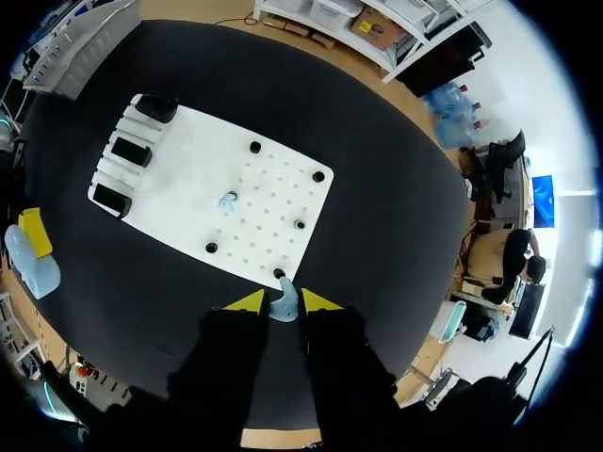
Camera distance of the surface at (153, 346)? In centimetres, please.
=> roughly 18.8 centimetres
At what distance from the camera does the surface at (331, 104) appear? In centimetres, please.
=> roughly 24.1 centimetres
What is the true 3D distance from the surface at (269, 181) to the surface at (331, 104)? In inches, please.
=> roughly 5.7 inches
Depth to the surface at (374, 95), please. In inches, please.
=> roughly 10.3 inches
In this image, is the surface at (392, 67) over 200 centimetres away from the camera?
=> no
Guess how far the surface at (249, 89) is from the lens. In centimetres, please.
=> roughly 21.5 centimetres
